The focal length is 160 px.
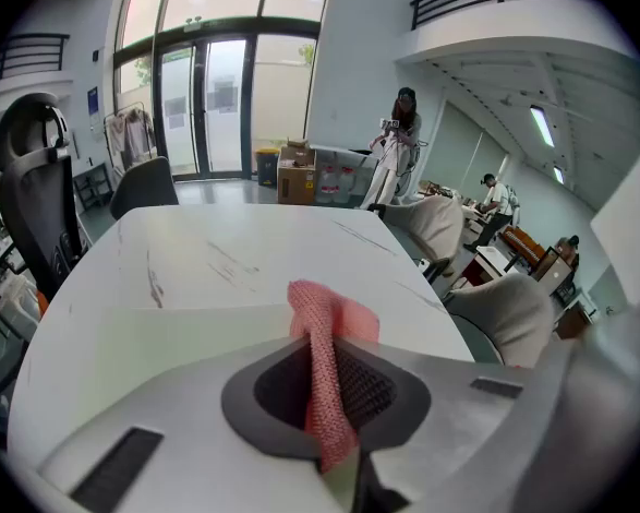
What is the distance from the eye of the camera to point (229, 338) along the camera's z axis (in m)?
0.150

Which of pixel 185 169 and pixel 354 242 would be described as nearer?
pixel 354 242

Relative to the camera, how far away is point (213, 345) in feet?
0.463

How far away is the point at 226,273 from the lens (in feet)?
0.694

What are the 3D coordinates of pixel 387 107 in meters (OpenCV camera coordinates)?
(1.017, -2.215, 1.849)

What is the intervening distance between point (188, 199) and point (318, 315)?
2.722m

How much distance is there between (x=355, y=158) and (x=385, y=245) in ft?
7.264

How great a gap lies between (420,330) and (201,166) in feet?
10.636

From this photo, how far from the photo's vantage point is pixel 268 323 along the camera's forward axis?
0.172m

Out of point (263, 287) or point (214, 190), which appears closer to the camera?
point (263, 287)

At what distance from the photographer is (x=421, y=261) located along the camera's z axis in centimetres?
161.4

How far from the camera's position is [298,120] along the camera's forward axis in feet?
6.744

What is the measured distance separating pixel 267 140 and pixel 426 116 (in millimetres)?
2669

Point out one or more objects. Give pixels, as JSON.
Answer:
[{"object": "board", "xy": [159, 336]}, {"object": "cloth", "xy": [324, 358]}, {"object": "person", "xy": [393, 140]}]

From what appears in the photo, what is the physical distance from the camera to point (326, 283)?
22.7 centimetres

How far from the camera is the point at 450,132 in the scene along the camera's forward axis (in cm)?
221.1

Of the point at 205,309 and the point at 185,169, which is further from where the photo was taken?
the point at 185,169

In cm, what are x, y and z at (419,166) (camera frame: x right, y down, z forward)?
(186.3, -167.8, 259.2)
